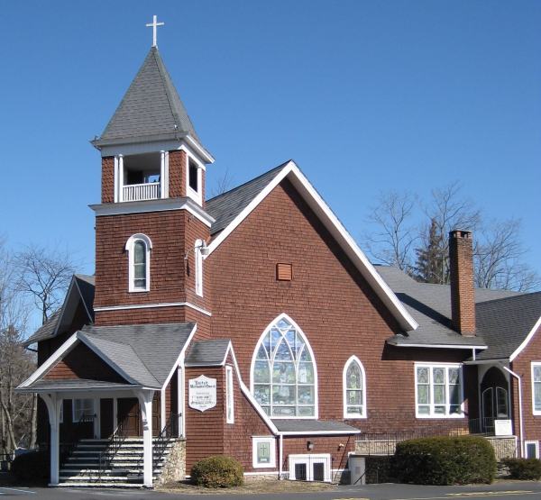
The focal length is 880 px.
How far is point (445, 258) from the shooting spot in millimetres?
59250

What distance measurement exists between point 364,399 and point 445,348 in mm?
4031

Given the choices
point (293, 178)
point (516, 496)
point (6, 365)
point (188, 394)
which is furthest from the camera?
point (6, 365)

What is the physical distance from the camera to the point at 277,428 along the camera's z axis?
28.4 metres

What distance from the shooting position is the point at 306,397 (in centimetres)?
3100

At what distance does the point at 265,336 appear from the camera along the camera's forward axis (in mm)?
30531

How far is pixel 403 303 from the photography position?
120 ft

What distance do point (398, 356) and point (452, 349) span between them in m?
2.43

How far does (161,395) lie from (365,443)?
8.78 metres

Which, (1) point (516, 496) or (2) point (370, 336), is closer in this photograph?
(1) point (516, 496)

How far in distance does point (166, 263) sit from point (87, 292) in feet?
18.8

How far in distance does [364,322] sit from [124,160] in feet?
34.6

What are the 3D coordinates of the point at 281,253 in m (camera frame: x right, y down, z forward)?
(0.40, 0.13, 31.33)

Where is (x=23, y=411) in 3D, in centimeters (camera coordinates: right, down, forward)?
(-1703, 1114, 6097)

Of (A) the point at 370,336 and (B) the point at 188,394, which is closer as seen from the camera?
(B) the point at 188,394

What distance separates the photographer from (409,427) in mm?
32719

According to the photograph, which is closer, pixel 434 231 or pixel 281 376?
pixel 281 376

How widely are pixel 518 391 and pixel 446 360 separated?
9.58 ft

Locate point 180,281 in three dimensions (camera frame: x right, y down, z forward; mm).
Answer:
(-2791, 982, 27469)

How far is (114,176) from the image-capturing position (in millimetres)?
28812

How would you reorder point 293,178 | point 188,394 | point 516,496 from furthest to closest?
point 293,178 > point 188,394 > point 516,496

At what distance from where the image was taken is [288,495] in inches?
874

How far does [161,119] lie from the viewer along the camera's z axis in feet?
94.6
